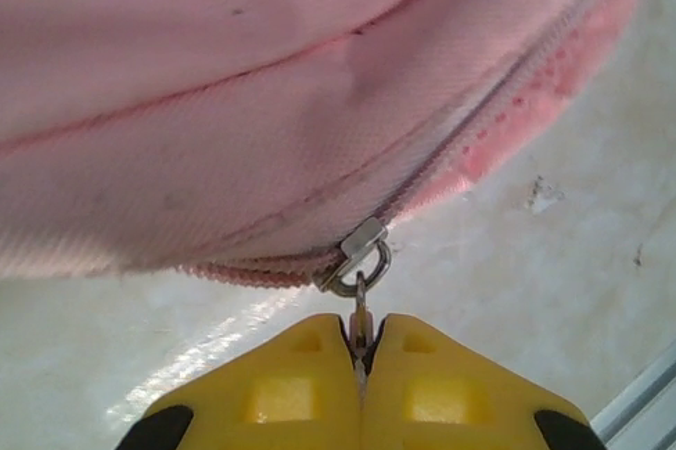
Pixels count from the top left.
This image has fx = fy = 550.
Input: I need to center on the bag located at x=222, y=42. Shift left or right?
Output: Left.
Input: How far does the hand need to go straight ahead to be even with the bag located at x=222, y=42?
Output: 8.5 centimetres.
